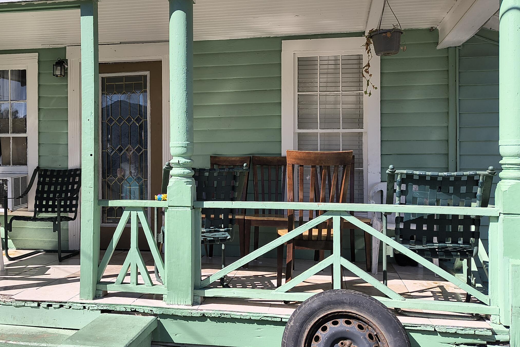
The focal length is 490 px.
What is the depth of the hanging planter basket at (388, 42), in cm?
404.3
